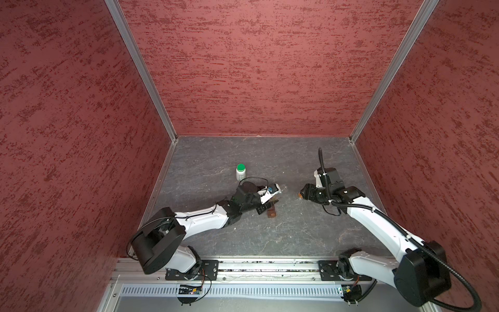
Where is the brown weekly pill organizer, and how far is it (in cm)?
(271, 212), 90.1 cm
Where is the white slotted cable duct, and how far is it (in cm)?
(214, 289), 72.7 cm
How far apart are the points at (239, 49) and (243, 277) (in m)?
0.96
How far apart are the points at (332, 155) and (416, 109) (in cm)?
45.5
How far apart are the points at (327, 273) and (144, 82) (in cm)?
120.6
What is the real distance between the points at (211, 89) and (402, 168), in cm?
100.5
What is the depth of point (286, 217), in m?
0.91
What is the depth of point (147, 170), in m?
1.00
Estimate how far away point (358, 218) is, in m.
0.55
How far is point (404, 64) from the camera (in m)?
0.85
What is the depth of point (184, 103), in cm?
107.9
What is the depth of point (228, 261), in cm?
79.6
